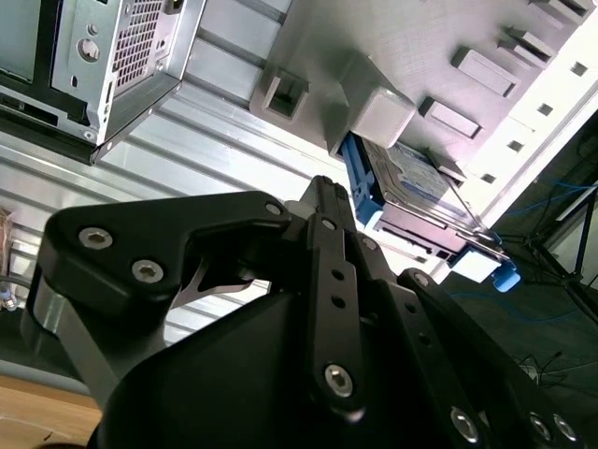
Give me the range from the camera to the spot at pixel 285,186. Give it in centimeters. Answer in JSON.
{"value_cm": 38.9}

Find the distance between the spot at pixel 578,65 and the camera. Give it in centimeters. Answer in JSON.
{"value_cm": 32.3}

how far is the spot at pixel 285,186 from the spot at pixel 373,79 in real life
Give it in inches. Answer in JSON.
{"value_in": 7.4}

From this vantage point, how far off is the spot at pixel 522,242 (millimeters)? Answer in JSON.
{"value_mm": 1295}

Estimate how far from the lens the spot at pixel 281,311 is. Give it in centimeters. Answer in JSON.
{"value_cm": 8.4}

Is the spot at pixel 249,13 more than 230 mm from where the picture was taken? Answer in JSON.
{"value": true}

